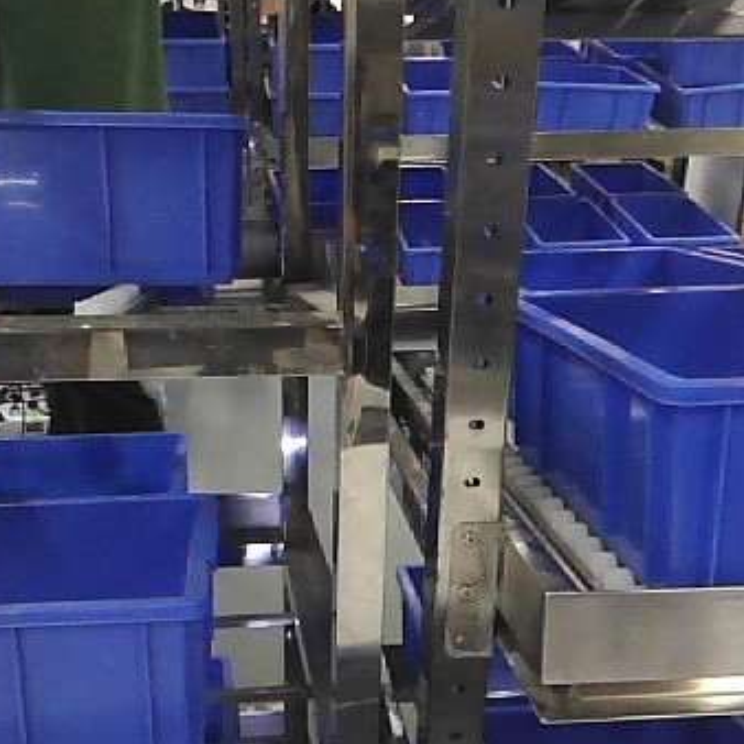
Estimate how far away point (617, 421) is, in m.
0.850
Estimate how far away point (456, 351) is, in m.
0.797
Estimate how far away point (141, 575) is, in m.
1.171
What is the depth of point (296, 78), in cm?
137.5
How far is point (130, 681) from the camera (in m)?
0.870
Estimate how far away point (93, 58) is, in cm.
204.9
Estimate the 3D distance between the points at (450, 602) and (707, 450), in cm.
24.4
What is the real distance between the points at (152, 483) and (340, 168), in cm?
93.2
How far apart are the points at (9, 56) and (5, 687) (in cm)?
159.1
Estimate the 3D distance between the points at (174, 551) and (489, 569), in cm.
41.7
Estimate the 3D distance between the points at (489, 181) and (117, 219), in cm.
50.5
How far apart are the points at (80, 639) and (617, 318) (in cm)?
66.6
